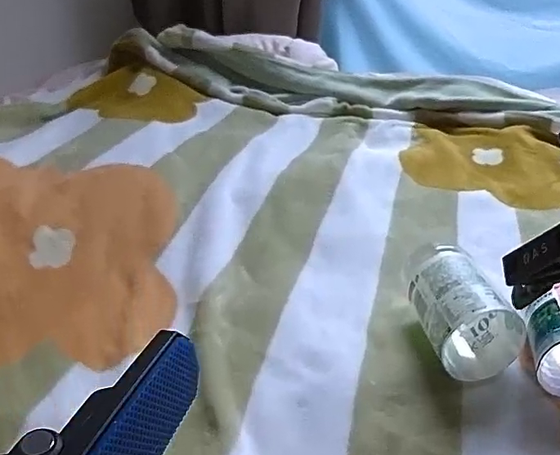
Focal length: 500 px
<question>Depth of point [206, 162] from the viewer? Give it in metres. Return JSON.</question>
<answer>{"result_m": 0.572}</answer>
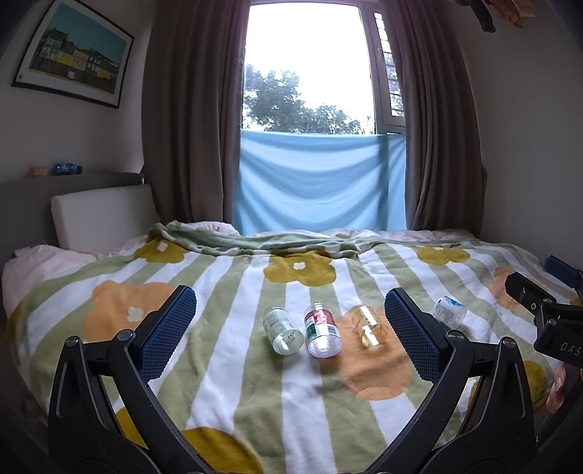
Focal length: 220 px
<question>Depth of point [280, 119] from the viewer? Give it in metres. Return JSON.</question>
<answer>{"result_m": 1.250}</answer>
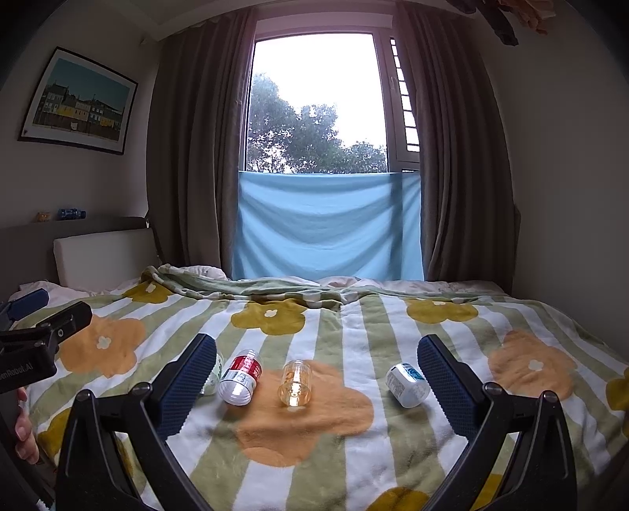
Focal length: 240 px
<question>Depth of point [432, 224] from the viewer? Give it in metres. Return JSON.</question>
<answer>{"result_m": 1.089}</answer>
